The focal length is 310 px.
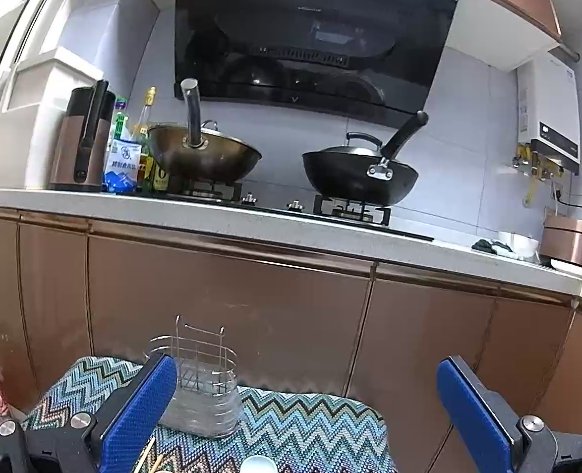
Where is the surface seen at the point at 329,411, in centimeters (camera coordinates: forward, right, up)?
(48.4, 6.8, -31.4)

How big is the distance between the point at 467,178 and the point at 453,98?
1.113 feet

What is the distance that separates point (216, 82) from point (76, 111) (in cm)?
55.1

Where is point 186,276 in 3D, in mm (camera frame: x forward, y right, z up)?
(531, -191, -70)

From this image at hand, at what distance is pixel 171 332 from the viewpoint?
54.5 cm

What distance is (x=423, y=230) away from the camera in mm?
1092

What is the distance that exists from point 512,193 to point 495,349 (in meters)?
0.850

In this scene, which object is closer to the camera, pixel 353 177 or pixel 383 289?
pixel 383 289

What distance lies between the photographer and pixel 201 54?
902 mm

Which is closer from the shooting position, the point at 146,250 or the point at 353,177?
the point at 146,250

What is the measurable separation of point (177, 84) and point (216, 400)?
1.034 m

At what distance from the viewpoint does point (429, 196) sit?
1.081m

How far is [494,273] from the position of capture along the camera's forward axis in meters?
0.513

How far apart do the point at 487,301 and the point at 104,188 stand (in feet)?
3.179

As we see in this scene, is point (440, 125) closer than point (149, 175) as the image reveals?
No

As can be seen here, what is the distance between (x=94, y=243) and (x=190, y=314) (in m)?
0.252

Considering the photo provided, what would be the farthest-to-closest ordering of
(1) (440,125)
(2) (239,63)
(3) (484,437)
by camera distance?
(1) (440,125) > (2) (239,63) > (3) (484,437)

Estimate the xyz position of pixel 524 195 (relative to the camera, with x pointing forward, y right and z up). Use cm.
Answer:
(106.1, 102.9, 21.3)

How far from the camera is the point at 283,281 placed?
1.735 ft

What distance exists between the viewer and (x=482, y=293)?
529 mm

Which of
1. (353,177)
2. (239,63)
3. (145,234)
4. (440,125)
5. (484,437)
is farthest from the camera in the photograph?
(440,125)

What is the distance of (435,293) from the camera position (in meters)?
0.529

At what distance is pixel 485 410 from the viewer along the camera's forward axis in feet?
0.223
